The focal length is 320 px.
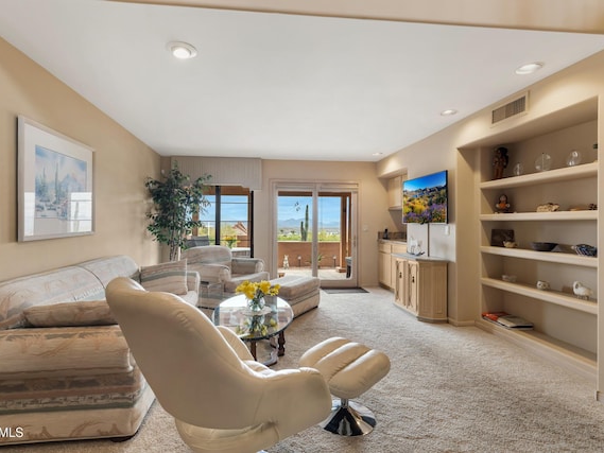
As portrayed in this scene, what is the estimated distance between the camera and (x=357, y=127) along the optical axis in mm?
4108

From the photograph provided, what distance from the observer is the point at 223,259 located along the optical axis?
492 centimetres

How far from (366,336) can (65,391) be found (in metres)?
2.72

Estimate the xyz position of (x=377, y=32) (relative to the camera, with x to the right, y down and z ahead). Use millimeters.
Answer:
(471, -1225, 2011)

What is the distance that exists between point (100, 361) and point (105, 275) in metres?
1.53

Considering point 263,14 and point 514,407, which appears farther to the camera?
point 514,407

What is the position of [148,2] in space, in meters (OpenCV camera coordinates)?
(-0.77, -1.12, 1.54)

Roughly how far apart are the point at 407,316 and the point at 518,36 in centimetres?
327

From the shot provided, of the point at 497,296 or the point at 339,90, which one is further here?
the point at 497,296

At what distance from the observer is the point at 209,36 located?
6.65ft

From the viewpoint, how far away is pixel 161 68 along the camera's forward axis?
2429 millimetres

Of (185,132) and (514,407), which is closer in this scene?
(514,407)

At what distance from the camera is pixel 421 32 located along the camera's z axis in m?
2.02

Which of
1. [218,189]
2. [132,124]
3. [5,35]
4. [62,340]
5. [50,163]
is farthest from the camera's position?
[218,189]

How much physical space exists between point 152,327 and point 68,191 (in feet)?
7.84

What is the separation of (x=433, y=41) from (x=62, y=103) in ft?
9.87

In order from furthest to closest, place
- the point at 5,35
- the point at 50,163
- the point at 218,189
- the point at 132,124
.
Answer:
the point at 218,189 → the point at 132,124 → the point at 50,163 → the point at 5,35

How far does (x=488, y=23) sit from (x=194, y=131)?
3.45 meters

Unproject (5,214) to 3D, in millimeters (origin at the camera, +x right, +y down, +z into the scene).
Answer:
(-2023, -81, 2059)

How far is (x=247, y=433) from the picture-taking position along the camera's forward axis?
1.30m

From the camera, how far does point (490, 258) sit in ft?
12.8

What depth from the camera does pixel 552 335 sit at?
3321 millimetres

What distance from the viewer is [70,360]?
5.17 feet
